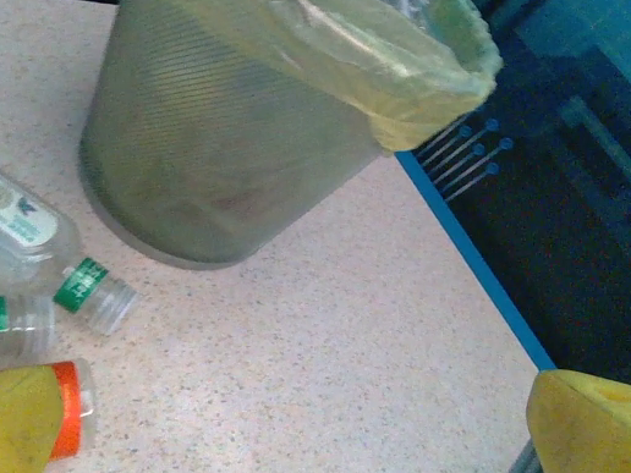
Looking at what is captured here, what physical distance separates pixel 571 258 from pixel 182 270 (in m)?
0.562

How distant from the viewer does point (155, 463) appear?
0.340m

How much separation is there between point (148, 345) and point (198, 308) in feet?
0.192

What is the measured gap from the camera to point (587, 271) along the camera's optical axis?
0.699m

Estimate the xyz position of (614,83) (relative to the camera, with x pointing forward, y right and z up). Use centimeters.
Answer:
(62.9, 38.7, 19.9)

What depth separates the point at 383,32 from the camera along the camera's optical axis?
23.0cm

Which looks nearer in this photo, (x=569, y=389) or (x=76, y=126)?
(x=569, y=389)

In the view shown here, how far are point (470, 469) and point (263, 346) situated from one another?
0.880ft

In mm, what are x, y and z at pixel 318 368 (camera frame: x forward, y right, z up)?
(471, 2, -129)

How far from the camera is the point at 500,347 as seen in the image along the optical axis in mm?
678

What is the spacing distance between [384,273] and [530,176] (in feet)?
0.955

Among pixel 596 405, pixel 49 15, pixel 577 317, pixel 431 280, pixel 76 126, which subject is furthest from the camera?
pixel 577 317

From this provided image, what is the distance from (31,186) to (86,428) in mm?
203

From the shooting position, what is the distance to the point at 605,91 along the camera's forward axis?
0.637 m

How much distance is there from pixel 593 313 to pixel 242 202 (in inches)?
23.16

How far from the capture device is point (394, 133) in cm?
28.1

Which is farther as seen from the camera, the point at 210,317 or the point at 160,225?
the point at 210,317

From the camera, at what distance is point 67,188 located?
0.403m

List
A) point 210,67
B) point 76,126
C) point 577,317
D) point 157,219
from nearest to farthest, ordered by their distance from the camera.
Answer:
point 210,67, point 157,219, point 76,126, point 577,317

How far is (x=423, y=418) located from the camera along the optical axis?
52.2 cm

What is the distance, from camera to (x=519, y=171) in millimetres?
730

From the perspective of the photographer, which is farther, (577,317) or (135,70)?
(577,317)

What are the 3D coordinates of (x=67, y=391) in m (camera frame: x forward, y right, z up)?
(0.273, -0.146, -0.091)
